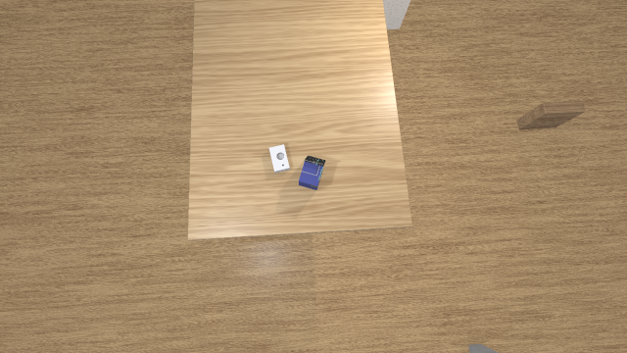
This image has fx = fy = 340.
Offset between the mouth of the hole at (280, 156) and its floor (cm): 1.5
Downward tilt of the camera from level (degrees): 76
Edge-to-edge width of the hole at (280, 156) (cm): 2.6
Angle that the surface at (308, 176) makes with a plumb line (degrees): 89
